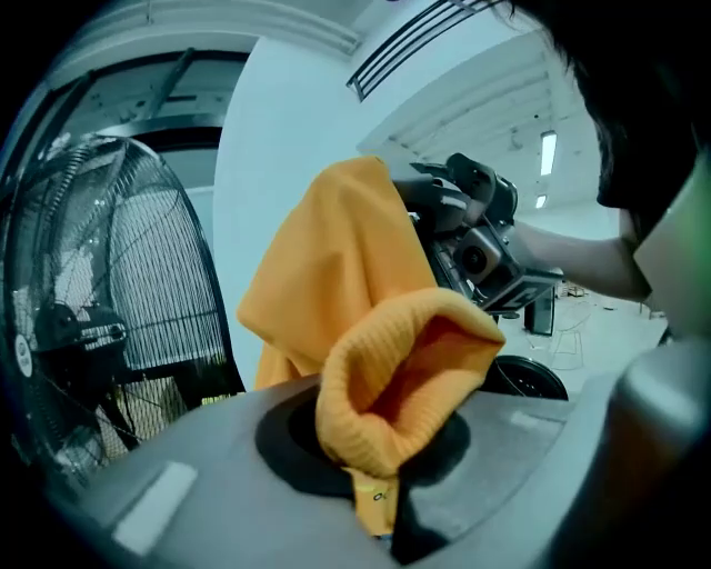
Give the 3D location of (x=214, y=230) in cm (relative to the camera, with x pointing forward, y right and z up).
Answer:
(71.4, -77.0, 30.3)

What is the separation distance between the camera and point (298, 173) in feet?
3.34

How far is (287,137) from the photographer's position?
95.6 centimetres

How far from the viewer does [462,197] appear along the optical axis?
10.0cm

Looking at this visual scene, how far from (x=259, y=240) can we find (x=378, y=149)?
1545 millimetres

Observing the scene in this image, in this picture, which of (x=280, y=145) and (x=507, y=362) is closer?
(x=507, y=362)

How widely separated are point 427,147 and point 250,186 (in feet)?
6.92

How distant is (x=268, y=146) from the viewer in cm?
87.9

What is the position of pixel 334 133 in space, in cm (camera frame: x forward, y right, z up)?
(121.0, -21.3, 140.2)

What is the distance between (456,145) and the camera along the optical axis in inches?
62.64

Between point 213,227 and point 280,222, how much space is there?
387mm

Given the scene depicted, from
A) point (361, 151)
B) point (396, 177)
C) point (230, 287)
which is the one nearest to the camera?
point (396, 177)

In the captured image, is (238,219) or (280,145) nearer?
(238,219)

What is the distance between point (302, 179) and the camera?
3.396 feet

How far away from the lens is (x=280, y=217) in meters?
0.95

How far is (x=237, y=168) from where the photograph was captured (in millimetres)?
772

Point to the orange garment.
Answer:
(334,268)

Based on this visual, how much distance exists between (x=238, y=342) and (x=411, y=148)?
261.6 cm
